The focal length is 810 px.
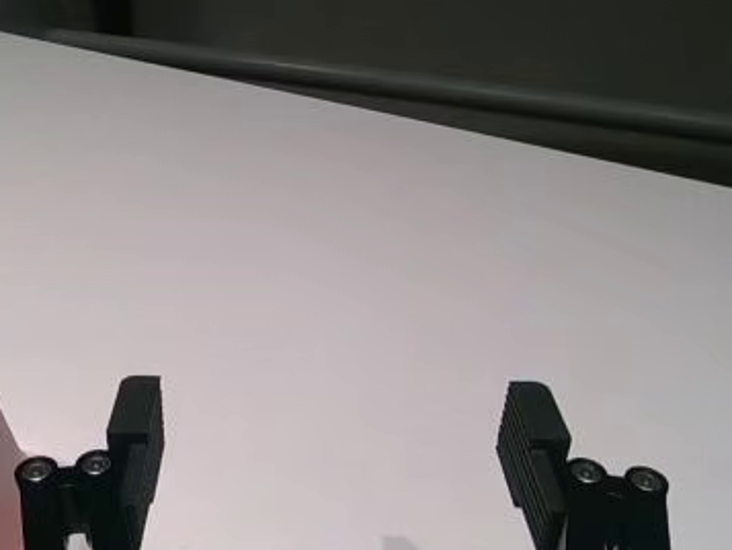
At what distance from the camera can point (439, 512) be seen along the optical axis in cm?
22.8

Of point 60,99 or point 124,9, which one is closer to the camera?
point 60,99

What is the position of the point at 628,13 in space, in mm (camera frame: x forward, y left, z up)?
(815, -250, 251)

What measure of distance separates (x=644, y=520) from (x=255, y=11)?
0.837m

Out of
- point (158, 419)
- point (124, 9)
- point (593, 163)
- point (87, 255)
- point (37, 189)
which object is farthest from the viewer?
point (124, 9)

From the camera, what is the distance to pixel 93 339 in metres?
0.270

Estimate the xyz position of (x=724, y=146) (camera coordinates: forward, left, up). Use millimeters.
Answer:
(715, -299, 107)

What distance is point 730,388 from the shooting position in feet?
0.906

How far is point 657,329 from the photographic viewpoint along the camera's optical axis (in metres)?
0.297

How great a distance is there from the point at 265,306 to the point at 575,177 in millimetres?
163

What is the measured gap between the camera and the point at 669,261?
1.081 feet

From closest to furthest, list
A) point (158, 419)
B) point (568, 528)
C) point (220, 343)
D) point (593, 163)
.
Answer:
1. point (568, 528)
2. point (158, 419)
3. point (220, 343)
4. point (593, 163)

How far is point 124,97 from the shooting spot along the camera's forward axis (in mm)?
409

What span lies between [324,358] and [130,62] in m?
0.251

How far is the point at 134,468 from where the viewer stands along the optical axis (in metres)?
0.145

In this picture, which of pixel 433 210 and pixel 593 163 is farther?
pixel 593 163

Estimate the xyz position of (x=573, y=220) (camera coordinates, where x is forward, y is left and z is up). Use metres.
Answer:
(0.347, -0.085, 0.022)

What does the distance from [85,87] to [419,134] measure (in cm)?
17.6

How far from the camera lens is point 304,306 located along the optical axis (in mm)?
292

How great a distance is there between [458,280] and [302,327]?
65 millimetres

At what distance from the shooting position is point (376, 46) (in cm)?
88.5

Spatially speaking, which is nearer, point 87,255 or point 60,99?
point 87,255

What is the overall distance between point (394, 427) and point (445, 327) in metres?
0.051
